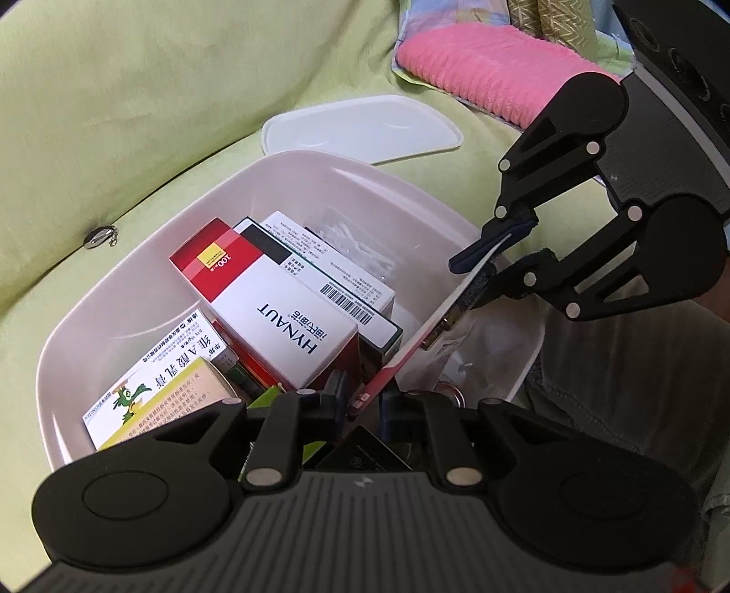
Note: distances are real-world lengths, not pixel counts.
How far off is the spot at <554, 109> from the spot at <473, 306>? -> 11.9 centimetres
How far off is the spot at <146, 116> from the spot at <300, 356>? -> 42.8 centimetres
How far off is the spot at <190, 208> from the spot at <586, 161>? -> 23.7 centimetres
What depth would a depth sensor at the camera report for the spot at <300, 356>? -> 16.8 centimetres
How far away from the viewer does the spot at <554, 109> sit? -> 14.3 centimetres
How far does the spot at <386, 468> lie from the point of view of this shot? -> 14.6 centimetres
